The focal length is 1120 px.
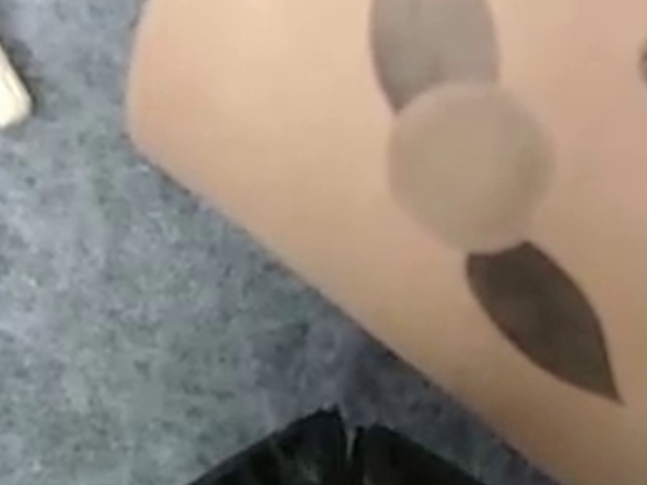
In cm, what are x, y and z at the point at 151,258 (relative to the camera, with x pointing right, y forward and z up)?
(-2.0, 13.6, -0.2)

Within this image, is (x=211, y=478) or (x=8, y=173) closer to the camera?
(x=211, y=478)

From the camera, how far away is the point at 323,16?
87 mm

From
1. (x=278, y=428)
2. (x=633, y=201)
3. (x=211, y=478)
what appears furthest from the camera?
(x=278, y=428)

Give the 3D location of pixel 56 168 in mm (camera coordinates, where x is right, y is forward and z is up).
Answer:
(-31, 136, 9)

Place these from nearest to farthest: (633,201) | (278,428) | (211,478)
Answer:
(633,201) < (211,478) < (278,428)

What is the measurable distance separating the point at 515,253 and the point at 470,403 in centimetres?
2.0

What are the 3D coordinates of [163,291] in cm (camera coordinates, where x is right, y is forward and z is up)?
(-1.9, 13.6, -0.6)

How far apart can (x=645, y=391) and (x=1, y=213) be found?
0.081 metres

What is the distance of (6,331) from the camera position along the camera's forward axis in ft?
0.440

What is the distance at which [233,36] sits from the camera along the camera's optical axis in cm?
9.1

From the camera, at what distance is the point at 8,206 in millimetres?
136

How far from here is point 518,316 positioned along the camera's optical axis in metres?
0.088

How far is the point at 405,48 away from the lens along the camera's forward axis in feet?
0.280

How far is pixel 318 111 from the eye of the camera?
90mm

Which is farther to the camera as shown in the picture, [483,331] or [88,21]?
[88,21]

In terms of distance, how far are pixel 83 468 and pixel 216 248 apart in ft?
0.097

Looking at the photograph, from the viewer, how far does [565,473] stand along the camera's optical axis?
0.098 m

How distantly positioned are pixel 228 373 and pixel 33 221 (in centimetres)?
2.9

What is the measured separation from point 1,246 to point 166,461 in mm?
31

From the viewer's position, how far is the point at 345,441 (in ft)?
0.429
